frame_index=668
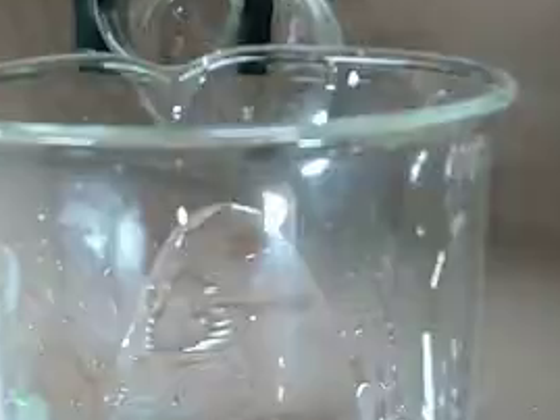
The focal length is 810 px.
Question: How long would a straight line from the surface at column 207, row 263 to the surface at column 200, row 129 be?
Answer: It comes to 4.3 centimeters.

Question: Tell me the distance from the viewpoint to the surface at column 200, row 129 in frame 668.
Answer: The depth is 22.6 centimeters.

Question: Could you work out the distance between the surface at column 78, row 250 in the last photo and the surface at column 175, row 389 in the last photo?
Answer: The distance is about 5.4 centimeters.

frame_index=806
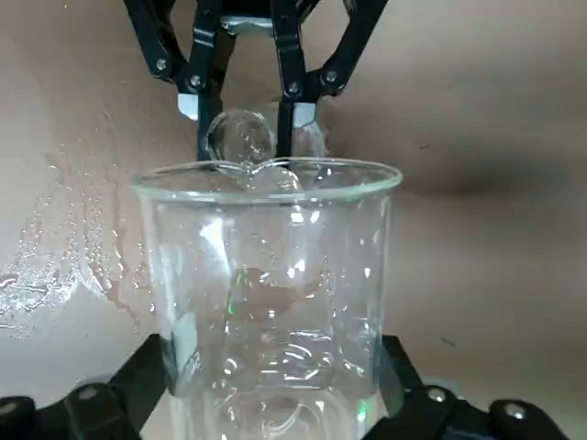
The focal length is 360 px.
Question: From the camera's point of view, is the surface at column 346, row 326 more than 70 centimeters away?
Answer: no

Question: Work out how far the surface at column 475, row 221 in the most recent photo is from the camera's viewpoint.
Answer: It's about 34.8 centimeters away.

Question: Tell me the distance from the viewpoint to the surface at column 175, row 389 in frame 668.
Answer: The depth is 23.9 centimeters.

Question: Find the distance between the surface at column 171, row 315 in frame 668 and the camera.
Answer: Roughly 24.0 centimeters from the viewpoint.

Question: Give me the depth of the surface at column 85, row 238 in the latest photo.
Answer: Maybe 34.9 centimeters.

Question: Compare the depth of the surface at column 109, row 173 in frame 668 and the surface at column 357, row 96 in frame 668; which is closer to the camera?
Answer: The surface at column 109, row 173 in frame 668 is nearer the lens.

